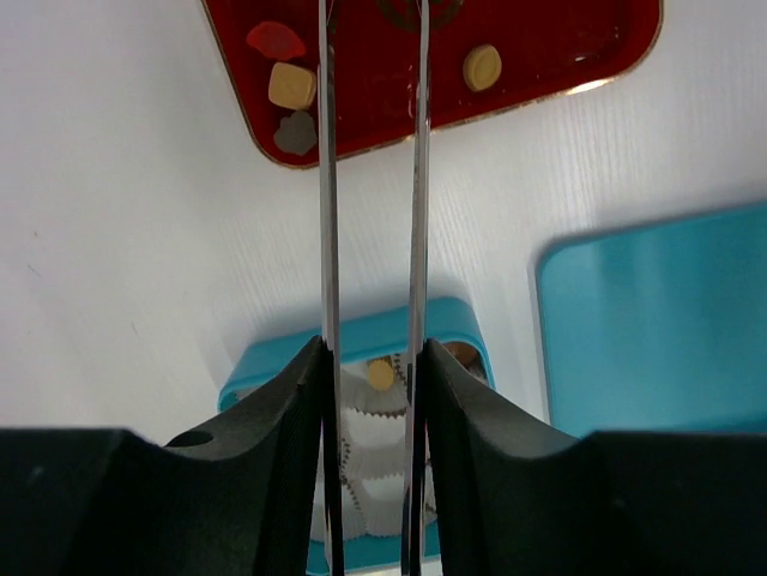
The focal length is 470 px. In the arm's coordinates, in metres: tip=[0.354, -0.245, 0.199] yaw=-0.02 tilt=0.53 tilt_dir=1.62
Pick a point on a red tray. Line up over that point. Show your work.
Red tray: pixel (557, 47)
Going straight down, the gripper lands at: (386, 227)
Offset right in the picture ≈ 0.100 m
Offset up in the picture ≈ 0.111 m
Picture right, in the arm's axes = (cos(yaw), sin(yaw)) = (cos(-0.02), sin(-0.02)) = (1.000, -0.020)
Picture up, in the arm's axes = (-sin(yaw), cos(yaw)) = (0.020, 1.000)
Move = offset right × picture right + offset up × picture up = 0.100 × (1.000, -0.020) + 0.111 × (0.020, 1.000) = (0.102, 0.109) m
Goal = tip + move = (0.354, -0.245) + (0.102, 0.109) = (0.456, -0.136) m
Length of the move = √(0.102² + 0.109²) = 0.149 m
Lined up before moving (within 0.02 m)? 0.149 ≥ 0.02, so no
